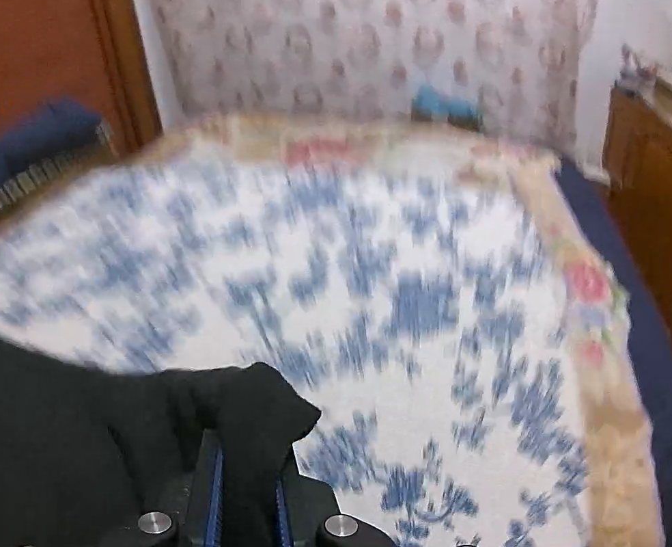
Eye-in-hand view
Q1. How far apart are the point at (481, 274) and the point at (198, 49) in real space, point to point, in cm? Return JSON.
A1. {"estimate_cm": 223.3}

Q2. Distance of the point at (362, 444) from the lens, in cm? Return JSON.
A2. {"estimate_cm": 18.2}

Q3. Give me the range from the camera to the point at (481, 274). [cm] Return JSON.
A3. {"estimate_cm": 28.9}

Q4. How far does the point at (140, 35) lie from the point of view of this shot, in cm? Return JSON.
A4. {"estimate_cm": 189.7}

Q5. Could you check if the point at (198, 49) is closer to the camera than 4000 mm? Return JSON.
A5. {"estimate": true}

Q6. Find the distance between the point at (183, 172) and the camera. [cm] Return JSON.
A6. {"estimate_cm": 45.1}

